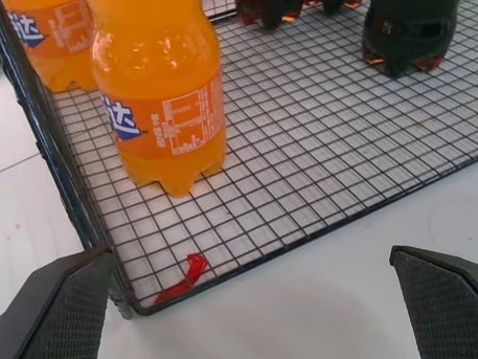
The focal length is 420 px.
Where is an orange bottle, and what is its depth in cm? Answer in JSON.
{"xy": [158, 92], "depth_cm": 19.3}
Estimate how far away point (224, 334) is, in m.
0.178
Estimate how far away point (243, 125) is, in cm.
27.8
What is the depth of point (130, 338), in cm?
18.1
